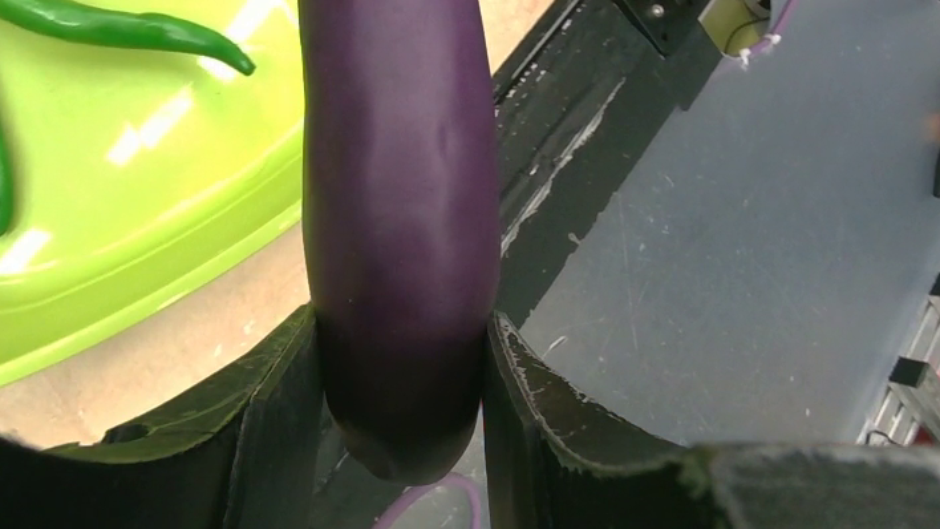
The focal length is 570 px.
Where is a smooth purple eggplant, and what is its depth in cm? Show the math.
Position in the image: (397, 146)
Endpoints: (303, 194), (497, 188)
Size in pixels = √((497 − 303)² + (194 − 188)²) = 194 px
True size ≈ 4.2 cm
Depth = focal length × true size ÷ size in pixels = 570 × 4.2 ÷ 194 = 12.3 cm
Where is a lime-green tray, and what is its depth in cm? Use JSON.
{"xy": [156, 141], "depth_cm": 30.2}
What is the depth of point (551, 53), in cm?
40.5
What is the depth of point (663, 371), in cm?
45.0
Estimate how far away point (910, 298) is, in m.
0.595
